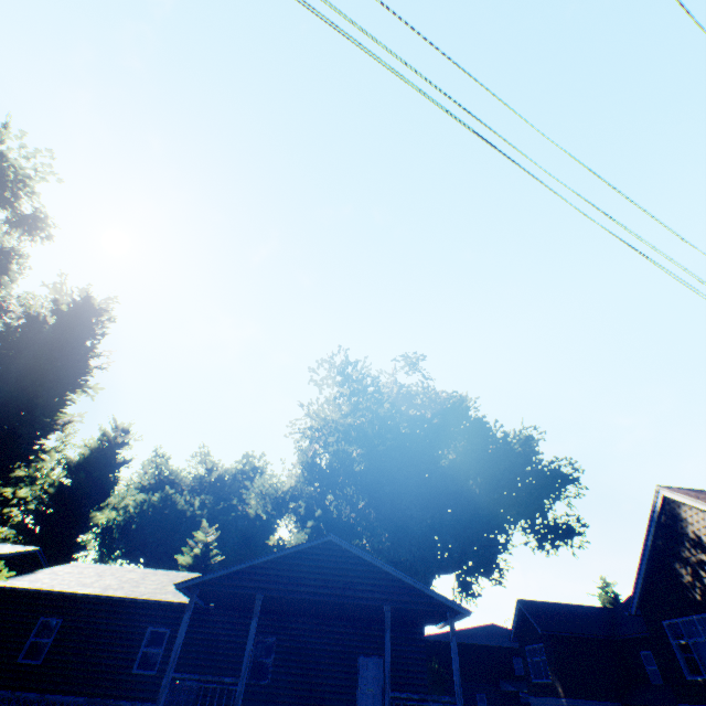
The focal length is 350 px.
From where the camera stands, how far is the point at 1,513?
397 inches

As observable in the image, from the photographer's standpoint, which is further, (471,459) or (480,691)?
(480,691)

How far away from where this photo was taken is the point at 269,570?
1426 cm

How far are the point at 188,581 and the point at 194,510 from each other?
4926cm

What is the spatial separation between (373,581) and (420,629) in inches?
233

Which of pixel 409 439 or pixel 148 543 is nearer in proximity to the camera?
pixel 409 439

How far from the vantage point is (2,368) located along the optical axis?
35.4 feet

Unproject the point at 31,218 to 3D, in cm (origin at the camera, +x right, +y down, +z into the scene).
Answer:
(-3131, -1305, 3438)

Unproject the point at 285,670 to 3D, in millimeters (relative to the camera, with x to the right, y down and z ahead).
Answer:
(-3069, 14347, 15969)

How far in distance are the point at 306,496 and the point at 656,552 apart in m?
23.2

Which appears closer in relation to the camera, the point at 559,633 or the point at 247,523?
the point at 559,633

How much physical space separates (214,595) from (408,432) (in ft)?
84.2

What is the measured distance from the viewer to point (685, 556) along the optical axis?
16266 mm

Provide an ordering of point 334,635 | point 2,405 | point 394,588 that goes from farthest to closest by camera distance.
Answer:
point 334,635
point 394,588
point 2,405

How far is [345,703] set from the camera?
607 inches

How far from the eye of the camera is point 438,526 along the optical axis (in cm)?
3172

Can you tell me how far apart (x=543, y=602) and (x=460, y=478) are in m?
11.0

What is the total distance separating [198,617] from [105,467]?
33216 mm

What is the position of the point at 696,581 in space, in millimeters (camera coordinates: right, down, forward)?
(15256, 10162, 15672)

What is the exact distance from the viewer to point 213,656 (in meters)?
16.1

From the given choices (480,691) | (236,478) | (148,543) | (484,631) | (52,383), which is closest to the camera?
(52,383)

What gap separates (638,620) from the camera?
24.7 metres

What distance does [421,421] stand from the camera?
35688 mm
